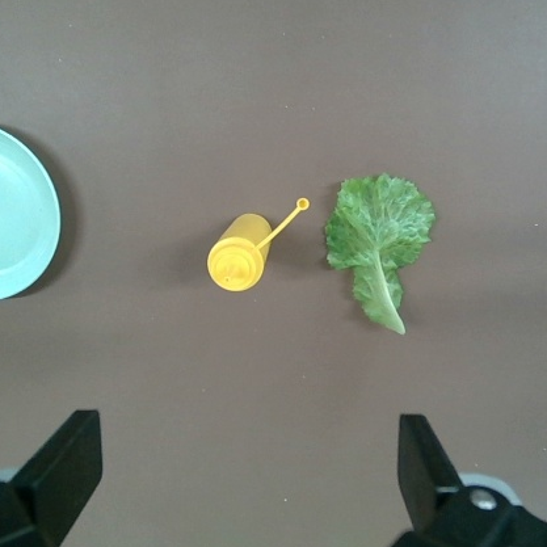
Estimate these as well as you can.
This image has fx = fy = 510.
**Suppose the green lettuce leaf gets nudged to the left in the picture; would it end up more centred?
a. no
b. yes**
b.

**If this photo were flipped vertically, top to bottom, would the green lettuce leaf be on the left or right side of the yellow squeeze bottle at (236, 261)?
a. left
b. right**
b.

